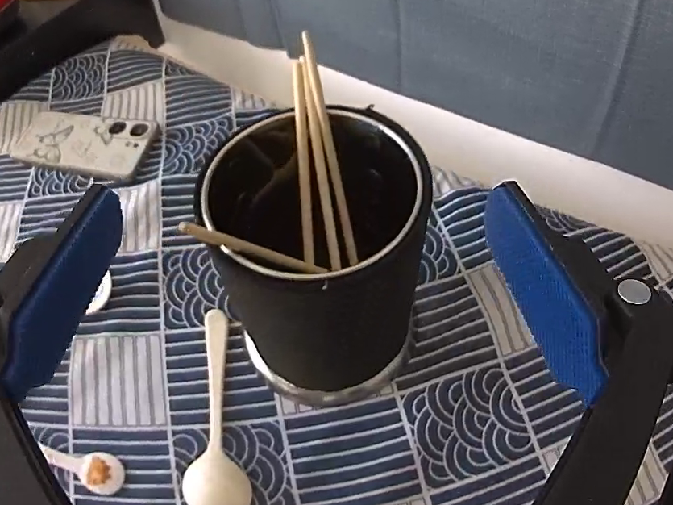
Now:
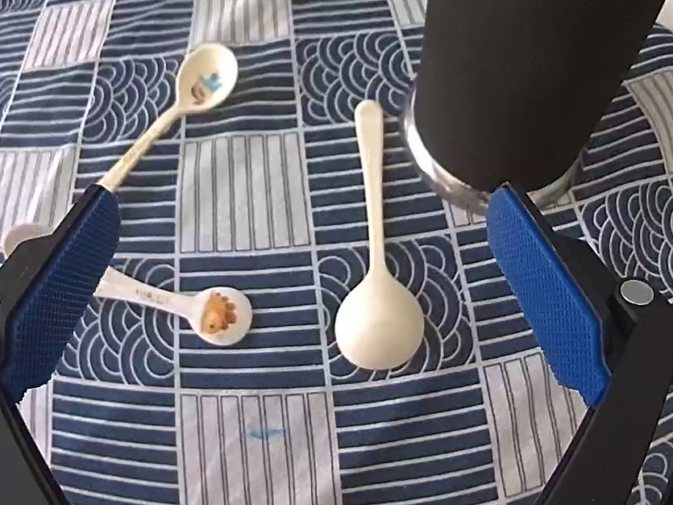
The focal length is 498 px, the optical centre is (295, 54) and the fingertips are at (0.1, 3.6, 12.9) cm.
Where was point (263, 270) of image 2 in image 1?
[132, 442]
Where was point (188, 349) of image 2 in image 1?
[79, 495]
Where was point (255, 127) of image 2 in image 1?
[127, 329]
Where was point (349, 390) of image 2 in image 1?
out of view
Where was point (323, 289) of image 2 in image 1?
[176, 458]
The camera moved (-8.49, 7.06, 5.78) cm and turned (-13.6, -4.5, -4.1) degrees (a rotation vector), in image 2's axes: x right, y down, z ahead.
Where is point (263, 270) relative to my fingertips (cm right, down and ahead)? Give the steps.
Same point in image 1: (132, 442)
Lens distortion: too large to triangulate
Estimated depth ≈ 24.0 cm
Right of the camera ≈ -1.6 cm
Down from the camera ≈ 11.2 cm
Offset = (right, down, depth) − fingertips = (-1.6, 11.2, 24.0) − (0.1, 3.6, 12.9) = (-1.7, 7.6, 11.1) cm
Would the fingertips close on that exact spot? no
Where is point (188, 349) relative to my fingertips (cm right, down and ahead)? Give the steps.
Same point in image 1: (79, 495)
Lens distortion: too large to triangulate
Estimated depth ≈ 21.4 cm
Right of the camera ≈ -5.4 cm
Down from the camera ≈ 14.8 cm
Offset = (right, down, depth) − fingertips = (-5.4, 14.8, 21.4) − (0.1, 3.6, 12.9) = (-5.5, 11.2, 8.5) cm
Would the fingertips close on that exact spot? no
